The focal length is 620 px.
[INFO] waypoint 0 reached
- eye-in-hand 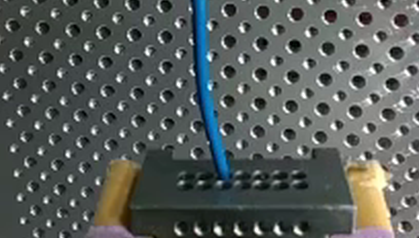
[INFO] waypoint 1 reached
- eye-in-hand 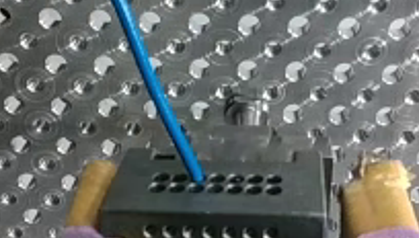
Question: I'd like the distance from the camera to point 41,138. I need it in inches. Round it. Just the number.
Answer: 11

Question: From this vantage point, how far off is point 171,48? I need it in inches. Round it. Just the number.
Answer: 10

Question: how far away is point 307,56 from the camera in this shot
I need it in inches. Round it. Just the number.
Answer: 10

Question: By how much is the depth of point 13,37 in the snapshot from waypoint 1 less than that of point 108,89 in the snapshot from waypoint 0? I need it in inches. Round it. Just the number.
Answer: 6

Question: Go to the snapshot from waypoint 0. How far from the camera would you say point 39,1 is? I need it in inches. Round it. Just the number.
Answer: 15

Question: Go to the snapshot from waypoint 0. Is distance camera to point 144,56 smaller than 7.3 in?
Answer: No

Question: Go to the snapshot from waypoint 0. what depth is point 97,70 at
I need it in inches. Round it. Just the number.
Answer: 16

